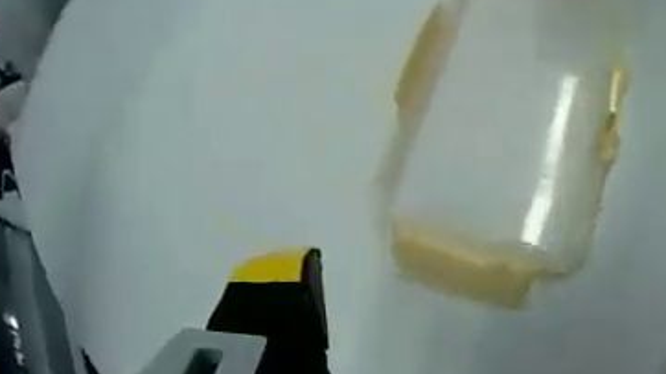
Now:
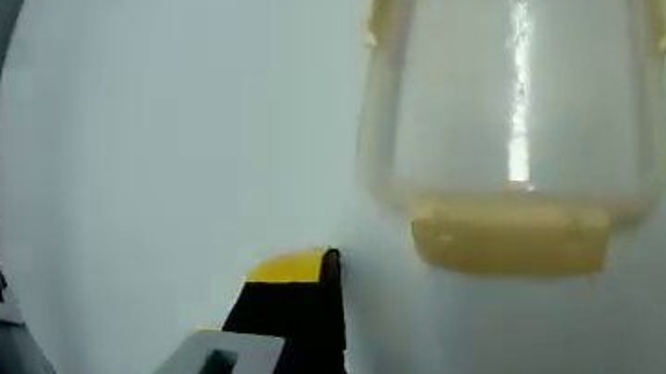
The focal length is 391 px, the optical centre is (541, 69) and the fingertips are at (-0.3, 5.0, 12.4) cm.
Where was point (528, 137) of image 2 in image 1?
[496, 197]
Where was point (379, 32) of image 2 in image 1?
[402, 103]
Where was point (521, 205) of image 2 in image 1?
[472, 245]
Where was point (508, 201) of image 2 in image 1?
[463, 241]
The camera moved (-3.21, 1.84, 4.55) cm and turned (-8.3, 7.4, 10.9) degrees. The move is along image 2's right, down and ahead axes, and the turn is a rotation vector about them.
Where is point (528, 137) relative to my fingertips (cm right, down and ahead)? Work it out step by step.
Match in image 1: (496, 197)
Lens distortion: small
With the camera's turn undone = (496, 197) rotated by (8.3, -7.4, -10.9) degrees = (466, 150)
Parallax in x = 466 - 528 = -62 px
Pixels from centre = 466 - 541 = -75 px
Depth = (focal length * move right - pixels from centre * move ahead) / parallax = (391 * (-3.21) - (-75) * 4.55) / (-62) = (-1255.11 - (-341.25)) / (-62) = -913.86 / (-62) = 14.7 cm
Right of the camera = (x - centre x) * depth / focal length = (528 - 541) * 14.7 / 391 = -0.5 cm
Down from the camera = (y - centre y) * depth / focal length = (137 - 69) * 14.7 / 391 = 2.6 cm
From the fingertips = (right, down, depth) - fingertips = (-0.5, 2.6, 14.7) - (-0.3, 5.0, 12.4) = (-0.2, -2.4, 2.3) cm
Between the fingers? no
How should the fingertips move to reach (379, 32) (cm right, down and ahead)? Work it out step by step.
Match in image 1: (402, 103)
Lens distortion: too large to triangulate
Depth ≈ 15.6 cm
Right of the camera ≈ -6.9 cm
Down from the camera ≈ -1.6 cm
From the fingertips = (right, down, depth) - fingertips = (-6.9, -1.6, 15.6) - (-0.3, 5.0, 12.4) = (-6.6, -6.6, 3.2) cm
Between the fingers? no
